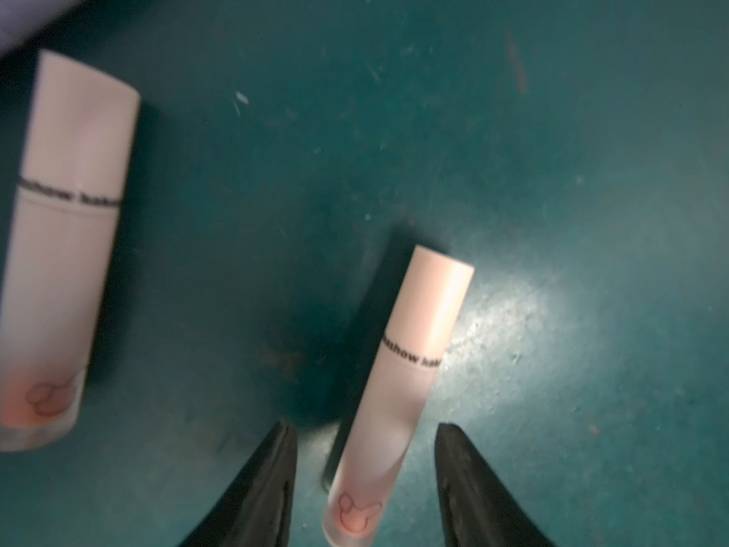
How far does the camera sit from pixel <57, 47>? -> ~8.0 cm
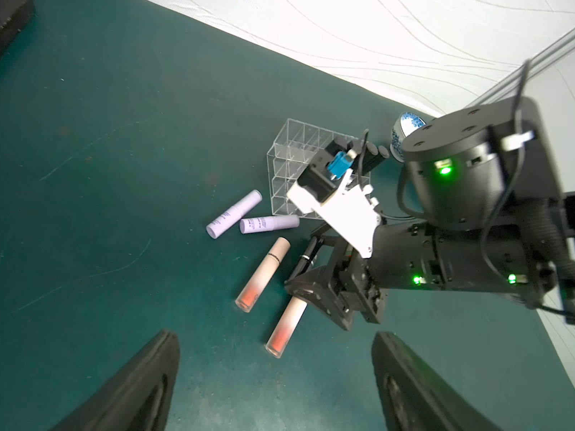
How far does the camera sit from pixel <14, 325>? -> ~17.7 cm
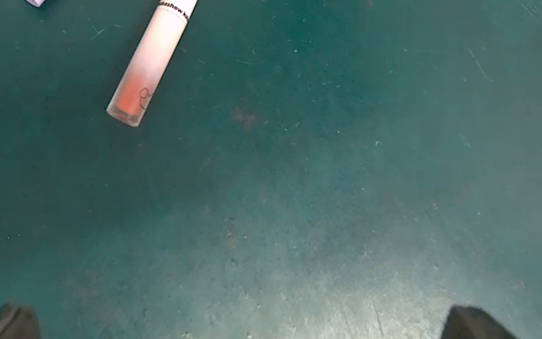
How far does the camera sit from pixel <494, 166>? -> ~29.2 cm
